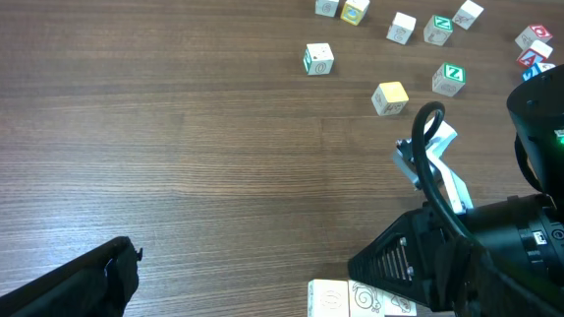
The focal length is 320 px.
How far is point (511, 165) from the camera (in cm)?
40.1
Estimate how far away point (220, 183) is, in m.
0.335
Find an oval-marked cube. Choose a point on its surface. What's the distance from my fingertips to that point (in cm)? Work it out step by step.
Where the fingertips would meet: pixel (288, 254), depth ~ 9.5 cm
Oval-marked cube: pixel (449, 77), depth ~ 42.4 cm
Ahead = object depth - fingertip depth = 42.4 - 9.5 = 32.9 cm
Right of the fingertips ~ 21.1 cm
Down from the fingertips ~ -11.9 cm
Distance = sqrt(ahead**2 + right**2 + down**2) = sqrt(32.9**2 + 21.1**2 + (-11.9)**2) = 40.9 cm
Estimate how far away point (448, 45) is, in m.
0.502
